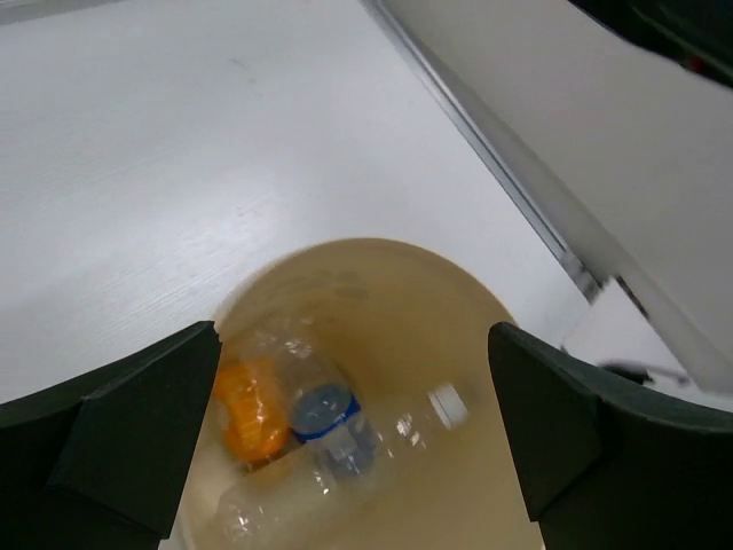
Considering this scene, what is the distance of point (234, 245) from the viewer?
49.4 cm

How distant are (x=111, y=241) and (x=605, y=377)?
1.534 ft

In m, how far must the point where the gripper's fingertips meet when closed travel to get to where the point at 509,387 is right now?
0.05

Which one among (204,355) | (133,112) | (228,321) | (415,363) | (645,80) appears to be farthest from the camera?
(645,80)

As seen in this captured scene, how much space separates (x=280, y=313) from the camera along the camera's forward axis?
14.99 inches

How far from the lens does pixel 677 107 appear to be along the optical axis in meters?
0.58

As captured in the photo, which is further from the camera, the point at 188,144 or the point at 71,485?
the point at 188,144

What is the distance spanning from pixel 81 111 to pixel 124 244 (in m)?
0.16

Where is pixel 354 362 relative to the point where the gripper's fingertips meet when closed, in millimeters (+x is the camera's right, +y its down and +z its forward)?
(-10, 68, 318)

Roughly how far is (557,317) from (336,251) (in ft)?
1.63

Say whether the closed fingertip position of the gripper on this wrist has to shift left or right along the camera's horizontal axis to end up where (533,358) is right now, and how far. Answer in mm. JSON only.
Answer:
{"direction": "right", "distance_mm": 46}

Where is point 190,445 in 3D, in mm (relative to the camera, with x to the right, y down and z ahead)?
(-51, 47, 127)

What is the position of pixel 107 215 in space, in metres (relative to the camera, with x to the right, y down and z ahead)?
(-0.265, -0.066, 0.448)

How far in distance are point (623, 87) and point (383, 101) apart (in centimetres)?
33.4

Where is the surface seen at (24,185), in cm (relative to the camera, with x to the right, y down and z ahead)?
(-33.1, -9.2, 42.5)

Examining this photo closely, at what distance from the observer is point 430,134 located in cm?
67.7

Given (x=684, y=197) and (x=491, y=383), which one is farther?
(x=684, y=197)

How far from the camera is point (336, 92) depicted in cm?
62.4

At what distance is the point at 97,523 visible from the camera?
8.5 cm

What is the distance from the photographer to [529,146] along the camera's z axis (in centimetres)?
74.1

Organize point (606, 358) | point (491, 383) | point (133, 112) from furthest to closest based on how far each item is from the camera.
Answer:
1. point (606, 358)
2. point (133, 112)
3. point (491, 383)

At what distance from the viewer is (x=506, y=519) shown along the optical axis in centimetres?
29.6

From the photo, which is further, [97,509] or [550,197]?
[550,197]

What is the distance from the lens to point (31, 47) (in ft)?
1.53

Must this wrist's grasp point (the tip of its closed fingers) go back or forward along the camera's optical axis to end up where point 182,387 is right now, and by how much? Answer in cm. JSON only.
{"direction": "back", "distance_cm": 2.8}

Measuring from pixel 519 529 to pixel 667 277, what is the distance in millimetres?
583

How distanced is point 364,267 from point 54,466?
0.26 m
